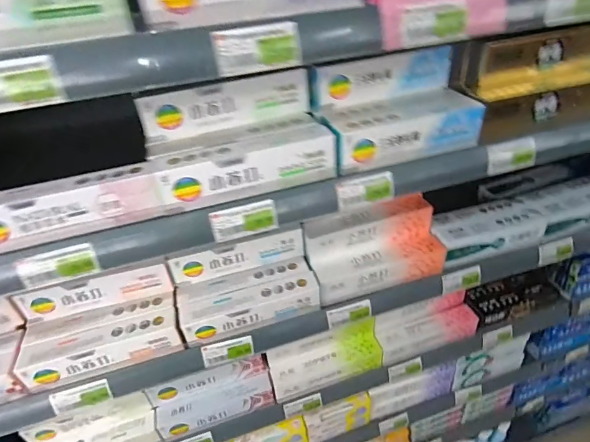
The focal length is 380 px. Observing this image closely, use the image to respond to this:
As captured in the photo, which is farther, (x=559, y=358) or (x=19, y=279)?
(x=559, y=358)

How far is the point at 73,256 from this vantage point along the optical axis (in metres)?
0.44

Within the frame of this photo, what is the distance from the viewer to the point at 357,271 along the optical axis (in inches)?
25.48

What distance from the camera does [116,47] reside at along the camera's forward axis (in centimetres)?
36.4

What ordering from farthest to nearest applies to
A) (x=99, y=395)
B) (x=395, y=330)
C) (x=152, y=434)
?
(x=395, y=330) → (x=152, y=434) → (x=99, y=395)

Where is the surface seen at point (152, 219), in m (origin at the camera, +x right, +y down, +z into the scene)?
(-0.171, -0.002, 0.462)

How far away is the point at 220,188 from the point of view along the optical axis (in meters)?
0.47

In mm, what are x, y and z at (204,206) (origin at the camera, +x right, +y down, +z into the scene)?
(-111, -18, 468)

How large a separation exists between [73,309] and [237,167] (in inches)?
14.33

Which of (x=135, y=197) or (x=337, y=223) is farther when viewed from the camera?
(x=337, y=223)

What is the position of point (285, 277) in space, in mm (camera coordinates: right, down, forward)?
(-15, 94, 629)

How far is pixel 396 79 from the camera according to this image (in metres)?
0.55

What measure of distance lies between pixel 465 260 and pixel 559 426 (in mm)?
1051

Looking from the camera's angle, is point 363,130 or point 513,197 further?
point 513,197

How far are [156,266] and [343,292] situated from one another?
307 millimetres

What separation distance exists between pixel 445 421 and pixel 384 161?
3.070 ft

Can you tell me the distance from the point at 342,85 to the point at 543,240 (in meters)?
0.52

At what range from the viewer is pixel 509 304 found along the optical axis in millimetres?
850

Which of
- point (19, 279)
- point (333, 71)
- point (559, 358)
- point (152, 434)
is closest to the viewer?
point (19, 279)

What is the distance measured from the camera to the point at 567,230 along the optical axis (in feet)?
2.41

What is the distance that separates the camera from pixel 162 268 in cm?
60.3

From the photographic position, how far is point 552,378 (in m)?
1.18

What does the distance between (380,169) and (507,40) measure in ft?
0.83
